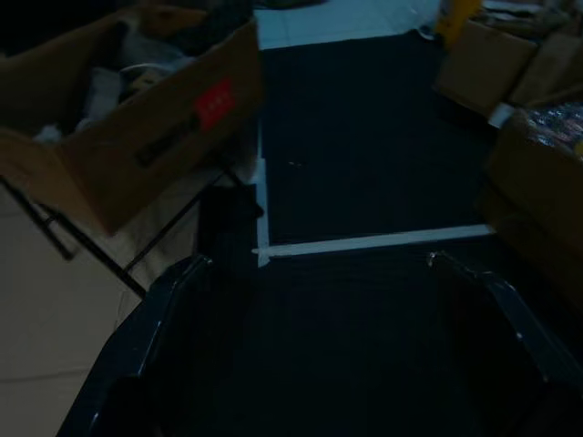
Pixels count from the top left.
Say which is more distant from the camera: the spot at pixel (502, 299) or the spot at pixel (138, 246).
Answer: spot at pixel (138, 246)
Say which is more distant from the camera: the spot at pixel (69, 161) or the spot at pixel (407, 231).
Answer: spot at pixel (407, 231)
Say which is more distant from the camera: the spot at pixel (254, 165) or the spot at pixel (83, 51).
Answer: spot at pixel (254, 165)
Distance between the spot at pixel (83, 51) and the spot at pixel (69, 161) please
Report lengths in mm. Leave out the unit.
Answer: 393
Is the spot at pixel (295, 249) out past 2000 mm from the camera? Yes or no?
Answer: no
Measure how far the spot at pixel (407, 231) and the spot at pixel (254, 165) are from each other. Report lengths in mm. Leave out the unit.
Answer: 543
